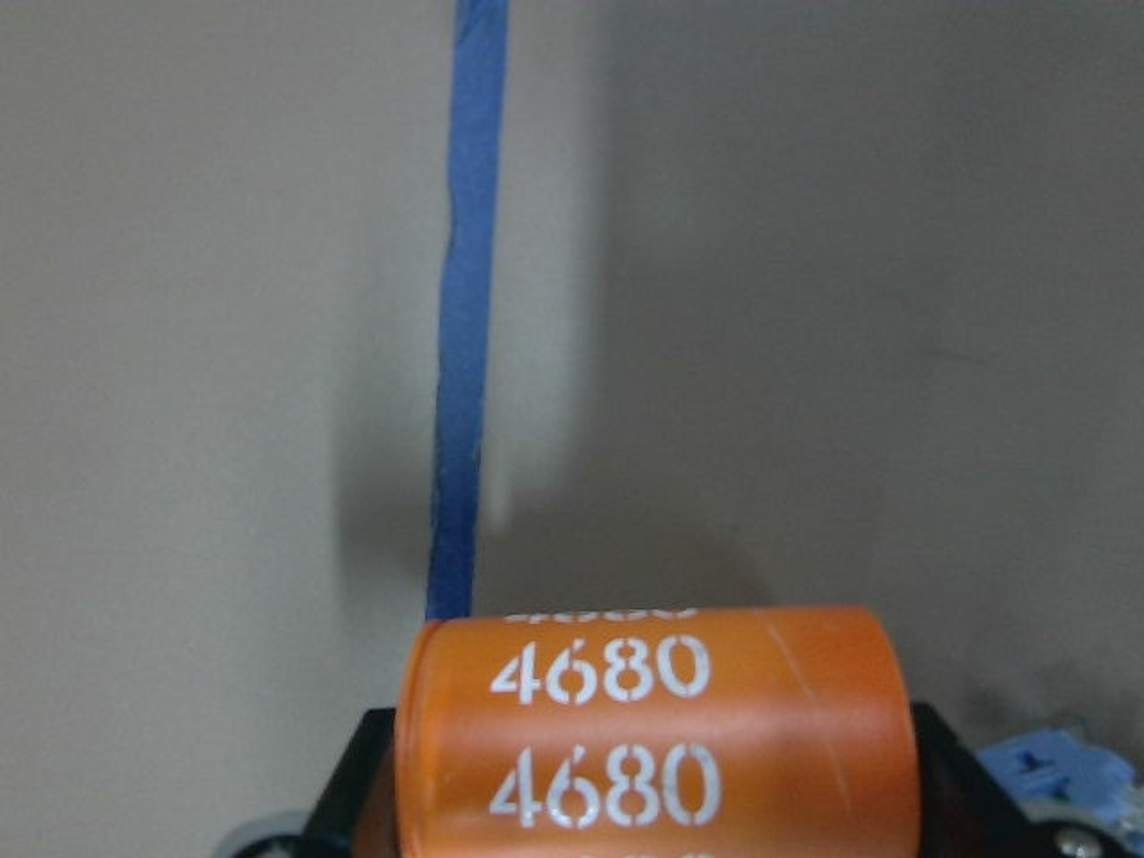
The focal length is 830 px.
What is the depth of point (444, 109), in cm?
15.4
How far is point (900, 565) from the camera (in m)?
0.164
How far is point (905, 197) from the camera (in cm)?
15.1
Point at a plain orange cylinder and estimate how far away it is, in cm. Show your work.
Location: (617, 733)
Edge pixels: (397, 732), (912, 732)
Apparent size = 912 - 397 = 515 px
Actual size ≈ 7.8 cm
Depth = focal length × actual size / apparent size = 830 × 7.8 / 515 = 12.6 cm
